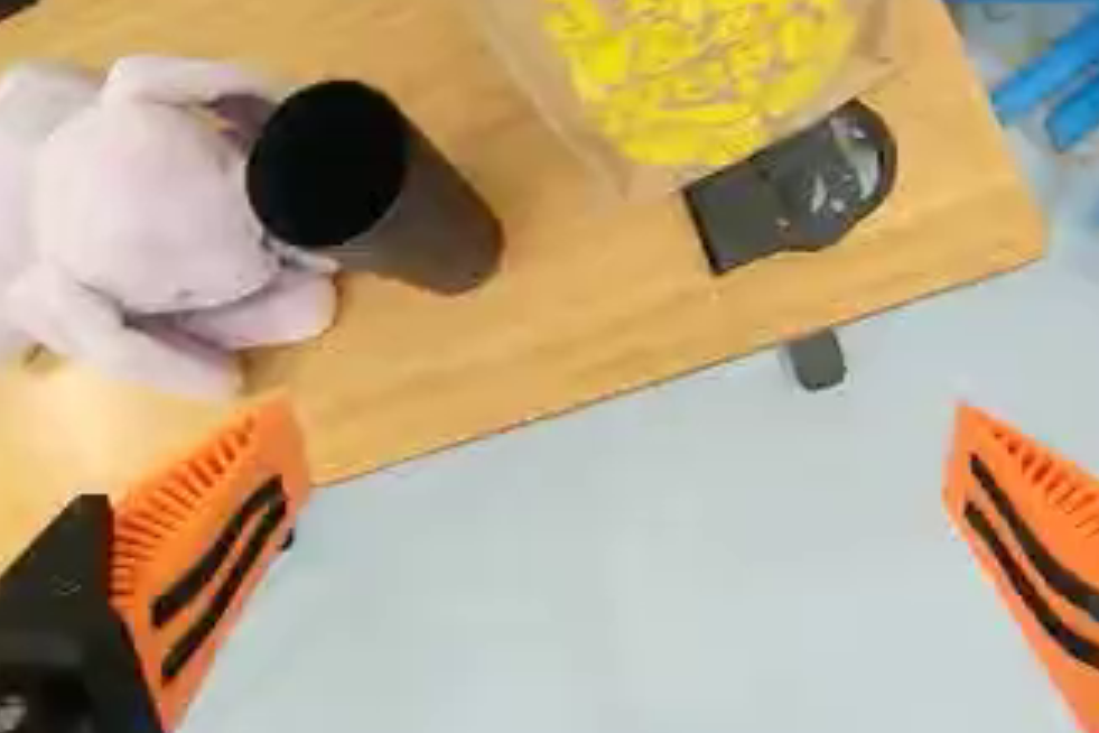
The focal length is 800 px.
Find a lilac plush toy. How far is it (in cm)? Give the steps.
Position in the image: (102, 237)
Opposite edges: (104, 87), (121, 375)
Apparent size = sqrt((121 - 104)^2 + (375 - 87)^2) = 289 px
Physical size ≈ 15.9 cm
Depth = focal length * physical size / apparent size = 800 * 15.9 / 289 = 44.0 cm
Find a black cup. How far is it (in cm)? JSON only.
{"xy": [347, 183], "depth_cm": 46.8}
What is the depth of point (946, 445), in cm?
114.8
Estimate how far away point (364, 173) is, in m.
0.47
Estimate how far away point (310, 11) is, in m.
0.63
